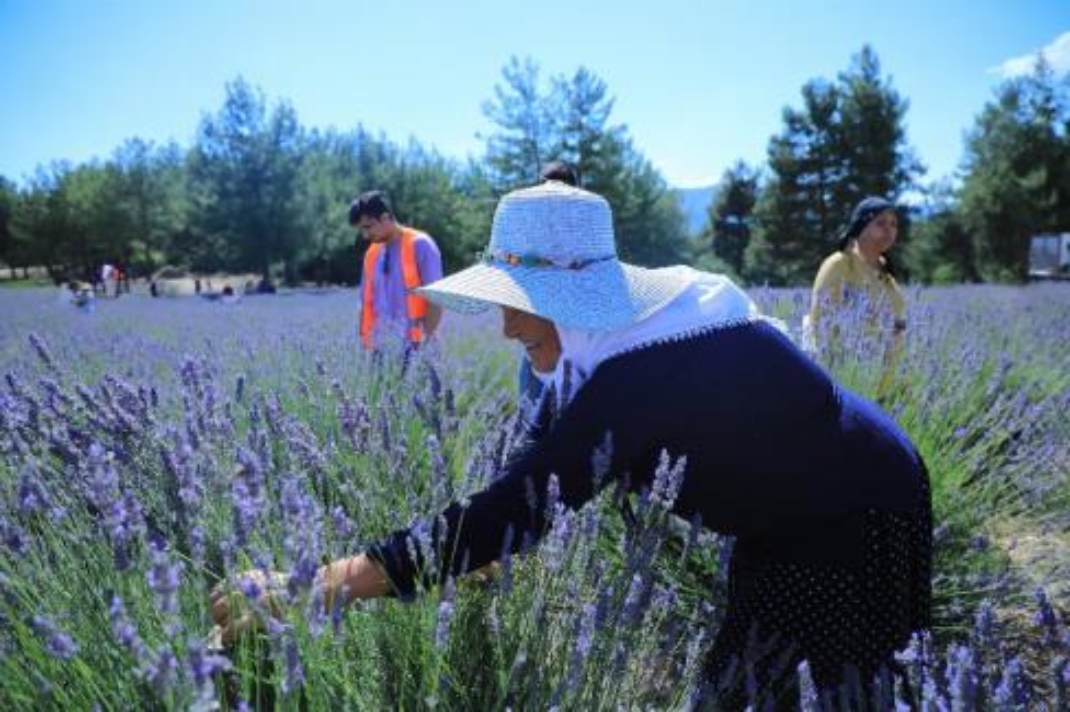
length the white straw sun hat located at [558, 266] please ~0.43 metres
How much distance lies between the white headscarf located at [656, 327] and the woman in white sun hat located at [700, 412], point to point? ~0.15 metres
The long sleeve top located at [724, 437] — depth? ~1.67 metres
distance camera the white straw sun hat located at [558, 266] ~1.76 metres
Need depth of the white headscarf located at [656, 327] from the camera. ~1.68 metres
